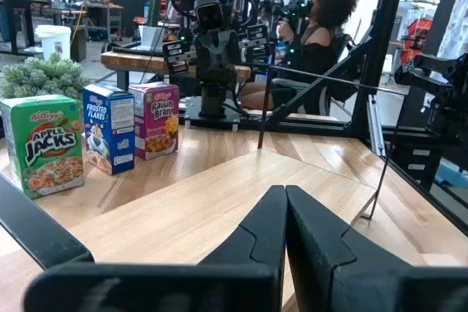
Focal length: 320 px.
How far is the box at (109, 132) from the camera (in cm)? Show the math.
Actual span ≈ 13.3 cm
Edges: (108, 84), (110, 174)
Apparent span = √((110 - 108)² + (174 - 84)²) = 90 px
Depth = focal length · actual span / apparent span = 320 · 13.3 / 90 = 47.3 cm
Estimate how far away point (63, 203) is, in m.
0.409
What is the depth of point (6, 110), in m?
0.372
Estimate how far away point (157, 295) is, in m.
0.035
